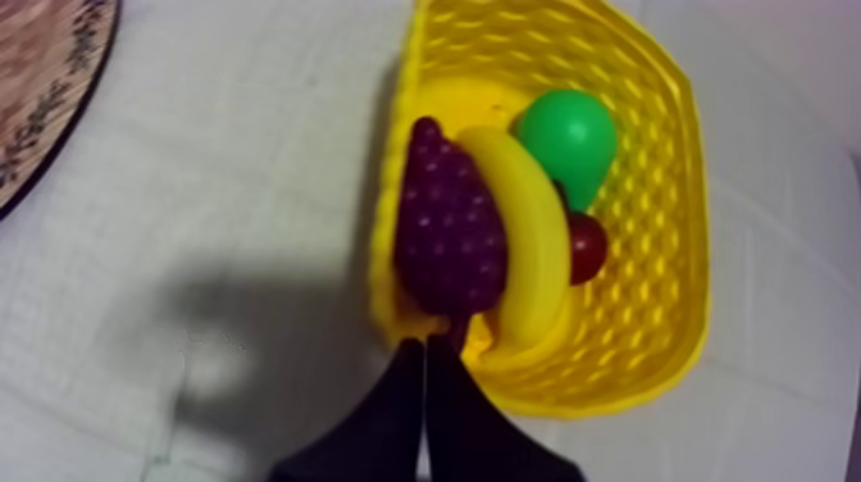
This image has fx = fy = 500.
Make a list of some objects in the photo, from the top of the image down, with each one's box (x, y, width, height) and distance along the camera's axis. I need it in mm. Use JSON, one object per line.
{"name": "yellow plastic basket", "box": [369, 0, 340, 418], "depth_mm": 271}
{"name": "purple toy grapes", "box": [395, 117, 112, 219], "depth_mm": 247}
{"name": "yellow toy banana", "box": [457, 127, 114, 231], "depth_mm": 263}
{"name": "red toy cherry", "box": [568, 212, 41, 73], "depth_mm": 283}

